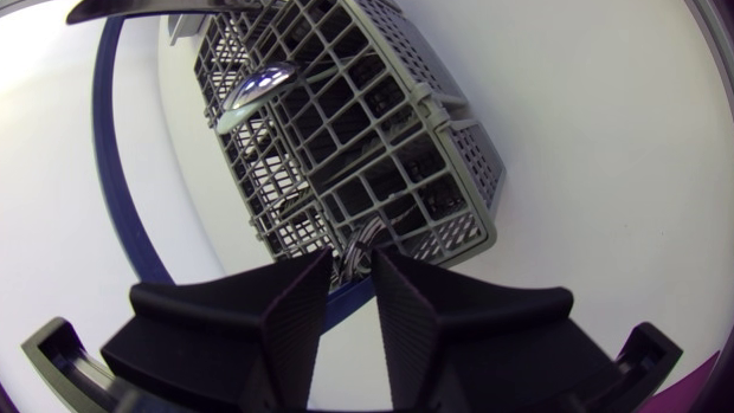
Give the depth of the surface at (329, 57) relative to the camera. Use cm. A rough figure will do. Answer: 11 cm
From where the camera is, is the surface at (187, 258) the more distant one compared to the surface at (462, 159)? True or false? Answer: true
What depth does the camera see the surface at (220, 95) at, in cm? A rough figure will do. Answer: 17 cm
How far off is the surface at (329, 57) from the surface at (220, 95), in cm? A rough figure will do. Answer: 11 cm
Compute the depth of the surface at (439, 139) in camera coordinates. Use cm. A rough figure will do. Answer: 10 cm
How far is the surface at (538, 62) from me, looking through this camera, in cm? A rough figure will do. Answer: 15 cm
The surface at (132, 193) and the surface at (538, 62): distance, in cm? A rough figure will do. Answer: 77 cm
please estimate depth for the surface at (132, 193)
Use cm. A rough figure will do. Answer: 47 cm
